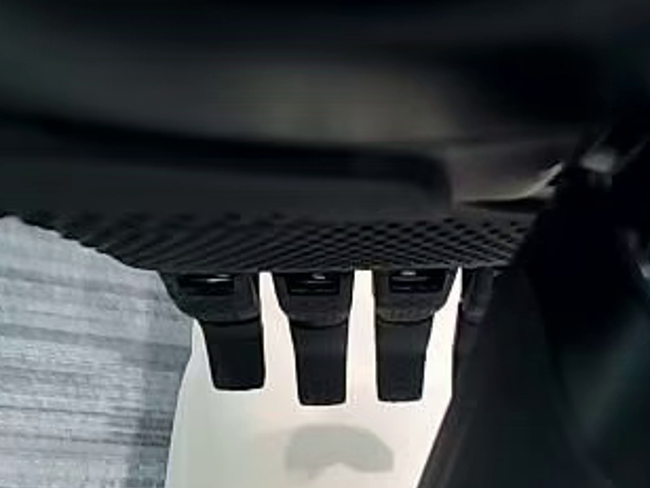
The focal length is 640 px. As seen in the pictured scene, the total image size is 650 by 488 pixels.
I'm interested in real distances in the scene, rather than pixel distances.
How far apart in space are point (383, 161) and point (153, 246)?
0.042 metres

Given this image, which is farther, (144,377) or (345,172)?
(144,377)

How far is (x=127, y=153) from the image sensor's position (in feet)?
0.212

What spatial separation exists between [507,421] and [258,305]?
9.1 centimetres

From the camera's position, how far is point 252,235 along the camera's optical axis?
0.289 ft

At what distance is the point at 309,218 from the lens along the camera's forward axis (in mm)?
81

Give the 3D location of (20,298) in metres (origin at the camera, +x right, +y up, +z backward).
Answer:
(-0.280, -0.053, -0.613)

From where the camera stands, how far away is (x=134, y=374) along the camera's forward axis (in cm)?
60.9

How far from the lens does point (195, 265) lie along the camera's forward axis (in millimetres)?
101

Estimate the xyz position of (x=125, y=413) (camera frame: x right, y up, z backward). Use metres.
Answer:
(-0.185, -0.157, -0.593)

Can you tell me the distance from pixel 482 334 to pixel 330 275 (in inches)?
1.86

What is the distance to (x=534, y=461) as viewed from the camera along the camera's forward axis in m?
0.062

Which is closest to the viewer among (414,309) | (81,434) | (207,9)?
(207,9)

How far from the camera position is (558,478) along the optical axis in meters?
0.060

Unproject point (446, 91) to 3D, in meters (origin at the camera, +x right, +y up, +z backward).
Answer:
(0.011, 0.013, -0.059)

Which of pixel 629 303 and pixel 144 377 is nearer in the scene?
pixel 629 303

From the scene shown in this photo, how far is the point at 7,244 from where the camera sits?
63.1cm

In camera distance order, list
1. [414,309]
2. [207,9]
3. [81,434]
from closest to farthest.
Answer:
[207,9]
[414,309]
[81,434]

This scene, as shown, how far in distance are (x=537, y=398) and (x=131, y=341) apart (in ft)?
1.969

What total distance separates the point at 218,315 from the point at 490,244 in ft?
0.251

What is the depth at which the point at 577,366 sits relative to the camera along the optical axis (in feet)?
0.192

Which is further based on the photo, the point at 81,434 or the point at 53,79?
the point at 81,434

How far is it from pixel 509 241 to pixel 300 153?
38 millimetres
